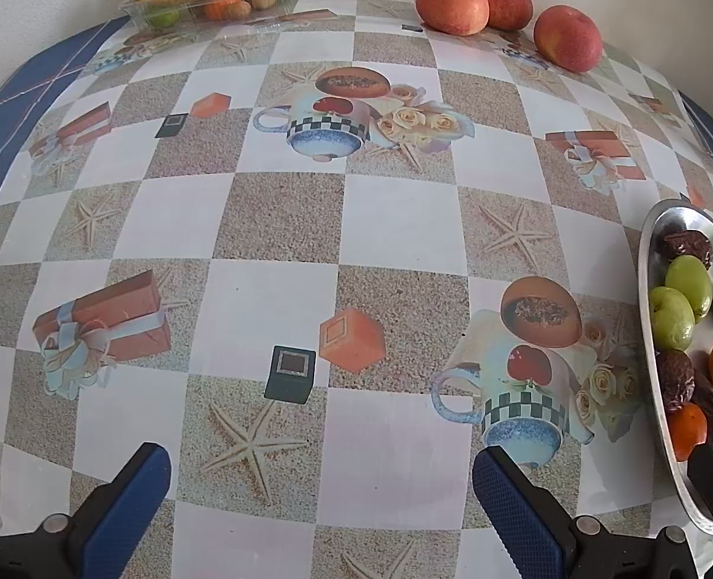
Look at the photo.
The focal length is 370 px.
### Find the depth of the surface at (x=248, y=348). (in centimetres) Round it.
16 cm

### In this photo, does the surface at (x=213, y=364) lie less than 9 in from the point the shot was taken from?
yes

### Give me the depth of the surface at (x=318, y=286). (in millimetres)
170 mm

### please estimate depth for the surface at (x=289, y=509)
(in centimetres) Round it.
13 cm

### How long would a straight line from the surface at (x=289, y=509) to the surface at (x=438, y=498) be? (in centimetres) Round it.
6 cm

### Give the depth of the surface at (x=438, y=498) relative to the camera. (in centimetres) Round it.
13 cm

